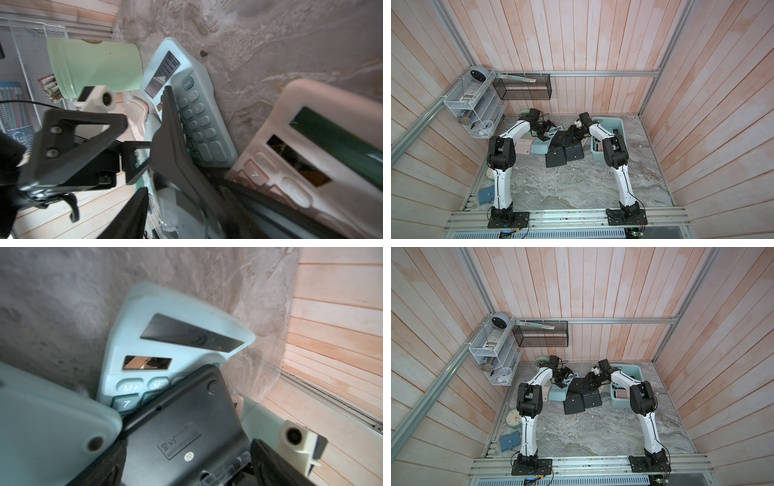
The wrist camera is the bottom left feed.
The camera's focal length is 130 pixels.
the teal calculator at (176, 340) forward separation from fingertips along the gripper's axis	0.019 meters.
